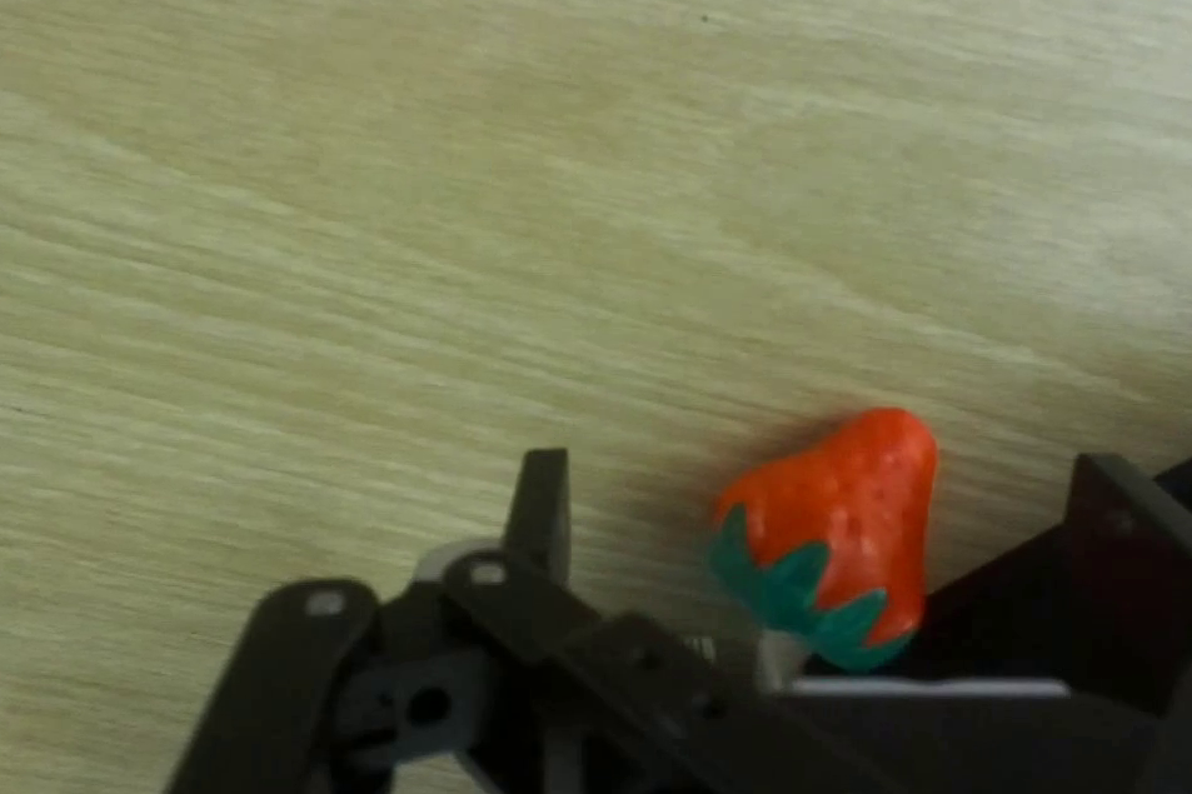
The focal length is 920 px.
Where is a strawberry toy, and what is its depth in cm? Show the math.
Location: (821, 517)
Endpoints: (810, 645), (830, 435)
Span in pixels = sqrt((830 - 810)**2 + (645 - 435)**2) = 211 px
Real span ~ 4.0 cm
Distance = focal length * real span / span in pixels = 920 * 4.0 / 211 = 17.4 cm
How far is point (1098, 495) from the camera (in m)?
0.150
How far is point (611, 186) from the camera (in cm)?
18.1
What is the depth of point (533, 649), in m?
0.097
